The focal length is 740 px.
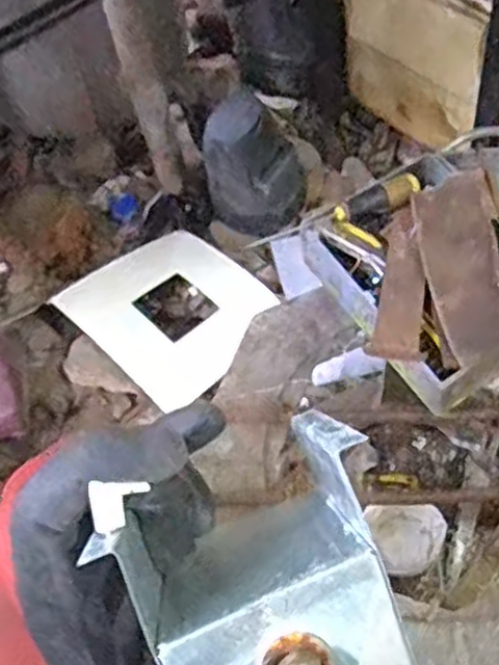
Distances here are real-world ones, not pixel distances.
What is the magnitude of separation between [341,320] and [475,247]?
0.138 metres

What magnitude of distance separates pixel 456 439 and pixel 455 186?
40.8cm

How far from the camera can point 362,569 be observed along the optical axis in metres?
0.209

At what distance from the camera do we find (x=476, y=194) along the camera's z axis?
0.666 metres

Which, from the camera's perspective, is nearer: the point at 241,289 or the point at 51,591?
the point at 51,591

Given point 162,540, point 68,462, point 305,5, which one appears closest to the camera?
point 68,462

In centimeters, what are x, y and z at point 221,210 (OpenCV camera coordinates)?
(-3.6, -18.5, 121.9)

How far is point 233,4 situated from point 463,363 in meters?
0.963

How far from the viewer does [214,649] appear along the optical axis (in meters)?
0.207

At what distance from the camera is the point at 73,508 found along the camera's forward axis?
23.1 cm

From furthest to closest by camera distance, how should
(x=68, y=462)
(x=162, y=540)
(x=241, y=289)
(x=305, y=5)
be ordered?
(x=305, y=5)
(x=241, y=289)
(x=162, y=540)
(x=68, y=462)

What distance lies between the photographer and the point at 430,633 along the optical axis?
0.518m

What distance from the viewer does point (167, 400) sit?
1.081 meters

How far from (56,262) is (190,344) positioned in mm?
282

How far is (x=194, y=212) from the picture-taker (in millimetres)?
1248

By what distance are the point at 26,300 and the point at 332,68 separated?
633 millimetres

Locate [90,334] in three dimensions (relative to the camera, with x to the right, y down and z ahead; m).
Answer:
(-0.219, 0.009, 1.102)

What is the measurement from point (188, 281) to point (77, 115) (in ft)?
1.250

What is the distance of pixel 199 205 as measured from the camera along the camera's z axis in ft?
4.089

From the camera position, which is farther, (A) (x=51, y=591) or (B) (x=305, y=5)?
(B) (x=305, y=5)

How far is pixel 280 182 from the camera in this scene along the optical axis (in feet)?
3.834

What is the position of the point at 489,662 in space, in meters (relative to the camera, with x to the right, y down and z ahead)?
(0.177, 0.245, 0.502)
